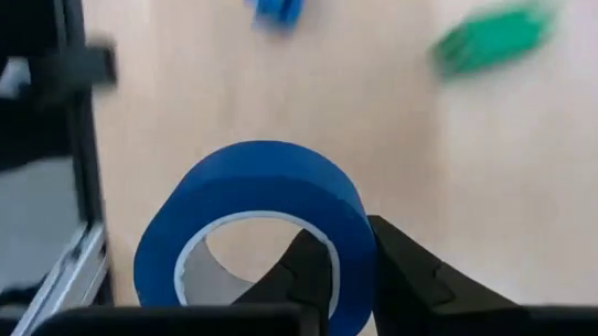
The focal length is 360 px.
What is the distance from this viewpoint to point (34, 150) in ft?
0.747

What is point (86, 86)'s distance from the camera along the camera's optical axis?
8.13 inches

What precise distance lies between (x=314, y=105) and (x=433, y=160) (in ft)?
0.202

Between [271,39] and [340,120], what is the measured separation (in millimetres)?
53

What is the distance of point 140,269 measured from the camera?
0.287ft

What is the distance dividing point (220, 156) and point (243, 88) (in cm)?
9.6

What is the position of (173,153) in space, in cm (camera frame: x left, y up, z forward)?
(6.9, 0.8, 20.1)

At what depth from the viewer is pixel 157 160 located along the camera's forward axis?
20.4 cm

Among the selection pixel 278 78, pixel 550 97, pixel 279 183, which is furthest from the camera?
pixel 278 78

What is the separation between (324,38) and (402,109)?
0.050 meters

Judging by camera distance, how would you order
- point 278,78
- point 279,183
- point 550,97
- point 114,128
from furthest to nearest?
point 114,128, point 278,78, point 550,97, point 279,183

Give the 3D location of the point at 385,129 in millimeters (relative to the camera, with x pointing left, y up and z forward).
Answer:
(-41, 18, 167)

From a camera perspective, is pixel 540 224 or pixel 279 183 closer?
pixel 279 183

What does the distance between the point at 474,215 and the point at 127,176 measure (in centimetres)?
18.8

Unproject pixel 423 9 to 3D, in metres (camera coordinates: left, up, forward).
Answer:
(-0.055, 0.071, 0.157)

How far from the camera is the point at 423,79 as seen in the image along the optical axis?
160 millimetres

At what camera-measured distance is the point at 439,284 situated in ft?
0.210

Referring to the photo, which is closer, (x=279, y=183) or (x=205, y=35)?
(x=279, y=183)

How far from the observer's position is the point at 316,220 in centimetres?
8.3

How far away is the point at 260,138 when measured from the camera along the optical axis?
185mm

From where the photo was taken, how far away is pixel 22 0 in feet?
0.723

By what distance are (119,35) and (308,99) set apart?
11.7cm
